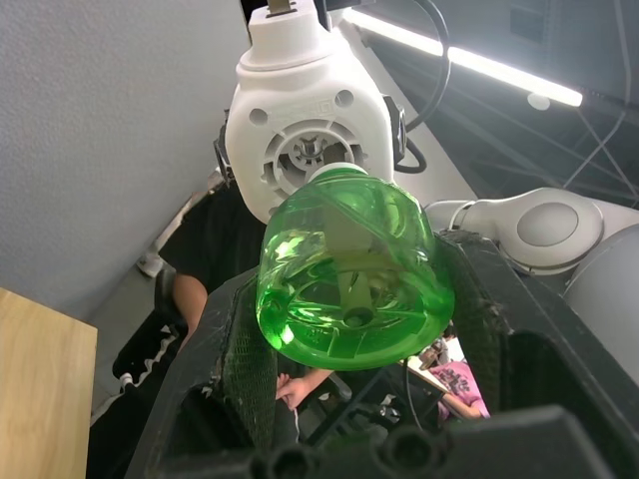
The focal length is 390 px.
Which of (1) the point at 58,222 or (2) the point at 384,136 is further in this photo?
(1) the point at 58,222

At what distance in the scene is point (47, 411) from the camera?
0.341 metres

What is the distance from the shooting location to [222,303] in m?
0.082

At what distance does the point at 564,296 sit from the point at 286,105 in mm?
238

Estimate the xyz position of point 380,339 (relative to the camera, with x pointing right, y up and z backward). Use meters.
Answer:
(0.014, -0.024, -0.091)

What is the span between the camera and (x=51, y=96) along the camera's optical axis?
20.51 inches

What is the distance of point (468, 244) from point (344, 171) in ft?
0.125

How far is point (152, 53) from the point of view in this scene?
1.963 ft

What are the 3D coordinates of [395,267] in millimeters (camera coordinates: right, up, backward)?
(16, -6, -81)

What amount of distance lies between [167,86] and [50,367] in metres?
0.475

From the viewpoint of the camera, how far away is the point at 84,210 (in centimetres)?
71.1

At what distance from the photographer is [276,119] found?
123 mm

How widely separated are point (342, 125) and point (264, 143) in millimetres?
26

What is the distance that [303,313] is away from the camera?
0.086m

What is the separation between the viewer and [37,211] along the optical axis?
2.053 feet

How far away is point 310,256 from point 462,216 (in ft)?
0.865

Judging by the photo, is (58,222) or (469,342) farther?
(58,222)

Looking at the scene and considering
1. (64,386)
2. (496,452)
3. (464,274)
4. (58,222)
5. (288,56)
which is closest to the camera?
(496,452)

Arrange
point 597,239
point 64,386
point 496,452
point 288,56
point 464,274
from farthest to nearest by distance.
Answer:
1. point 64,386
2. point 597,239
3. point 288,56
4. point 464,274
5. point 496,452

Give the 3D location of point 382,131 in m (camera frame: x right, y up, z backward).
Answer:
(0.021, 0.035, -0.131)

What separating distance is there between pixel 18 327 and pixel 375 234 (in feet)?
1.443

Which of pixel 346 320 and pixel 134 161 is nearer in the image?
pixel 346 320

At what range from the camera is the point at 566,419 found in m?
0.054
